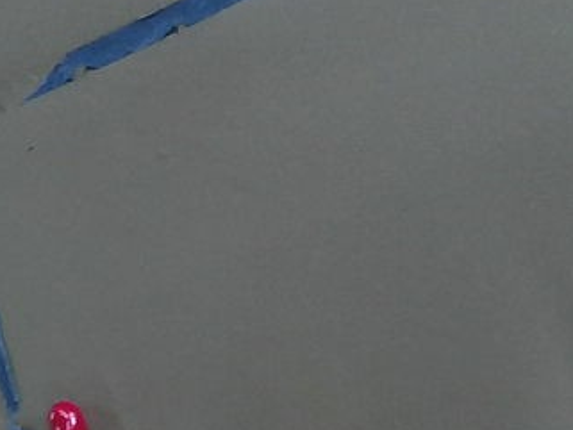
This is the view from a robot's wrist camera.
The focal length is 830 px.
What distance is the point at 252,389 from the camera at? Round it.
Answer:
26 centimeters.
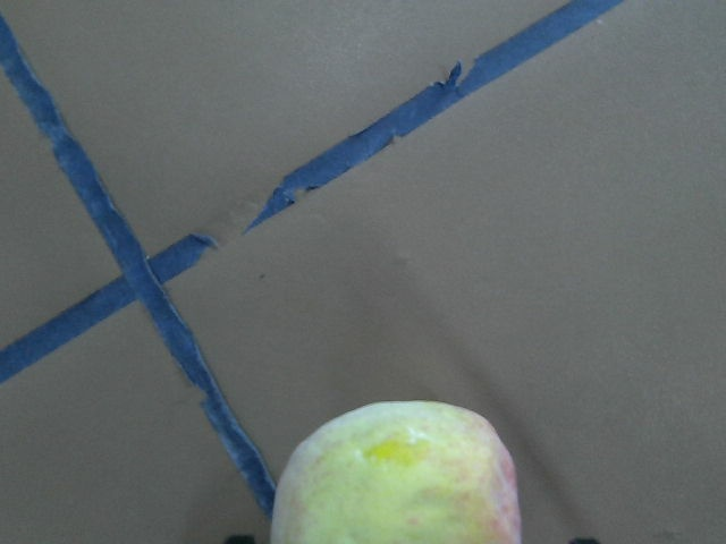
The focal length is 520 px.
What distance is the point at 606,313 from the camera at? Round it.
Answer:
18 centimeters.
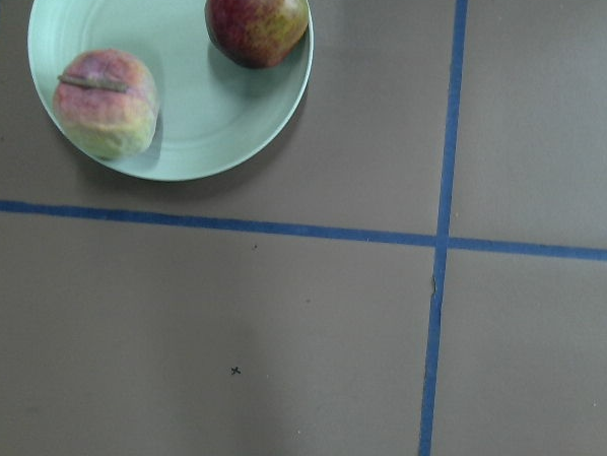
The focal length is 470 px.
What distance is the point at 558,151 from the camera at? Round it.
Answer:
39 centimeters.
